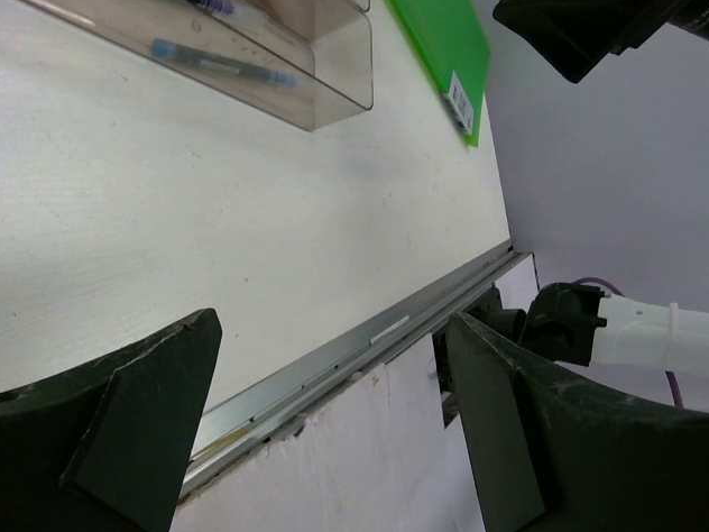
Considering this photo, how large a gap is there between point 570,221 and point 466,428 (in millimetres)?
704

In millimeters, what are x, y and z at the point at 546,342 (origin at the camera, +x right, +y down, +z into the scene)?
(206, 82, 472)

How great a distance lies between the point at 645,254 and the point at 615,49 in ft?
1.686

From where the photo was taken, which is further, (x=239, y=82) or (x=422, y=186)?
(x=422, y=186)

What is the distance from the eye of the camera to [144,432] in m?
0.097

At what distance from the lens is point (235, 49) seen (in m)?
0.251

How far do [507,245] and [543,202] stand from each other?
0.327ft

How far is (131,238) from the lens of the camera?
24.0cm

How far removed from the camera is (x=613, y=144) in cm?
67.5

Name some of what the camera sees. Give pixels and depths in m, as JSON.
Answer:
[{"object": "rail", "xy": [367, 335], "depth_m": 0.404}]

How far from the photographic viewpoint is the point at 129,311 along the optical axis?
0.772 feet

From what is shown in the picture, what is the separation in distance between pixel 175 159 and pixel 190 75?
5.8cm

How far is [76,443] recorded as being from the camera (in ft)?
0.240

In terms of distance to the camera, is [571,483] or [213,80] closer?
[571,483]

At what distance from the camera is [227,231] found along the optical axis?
290 mm

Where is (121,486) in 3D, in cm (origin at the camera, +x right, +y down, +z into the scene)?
(-4.7, 4.5, 8.7)

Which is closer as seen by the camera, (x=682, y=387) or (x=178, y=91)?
(x=178, y=91)

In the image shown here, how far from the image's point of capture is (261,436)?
0.995ft
